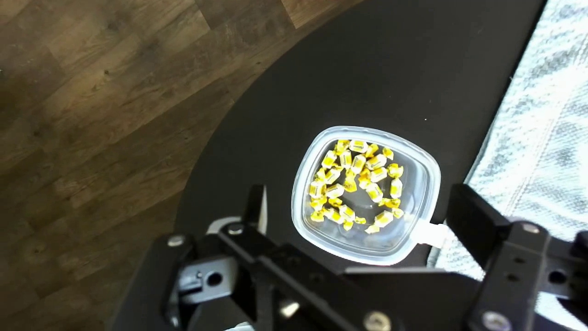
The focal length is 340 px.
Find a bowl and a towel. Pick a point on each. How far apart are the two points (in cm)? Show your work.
Bowl: at (300, 191), depth ≈ 43.7 cm
Towel: at (542, 151), depth ≈ 41.7 cm
Gap across the image ≈ 30.3 cm
Depth gap = 43.7 - 41.7 = 2.0 cm
Straight-line distance = sqrt(gap across the image^2 + depth gap^2) = sqrt(30.3^2 + 2.0^2) = 30.4 cm
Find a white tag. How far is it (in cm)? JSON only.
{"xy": [431, 234], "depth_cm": 46.9}
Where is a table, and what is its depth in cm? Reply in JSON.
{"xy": [239, 151], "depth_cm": 50.1}
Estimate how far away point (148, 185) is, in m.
1.464
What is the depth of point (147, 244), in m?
1.550
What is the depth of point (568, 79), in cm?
39.2
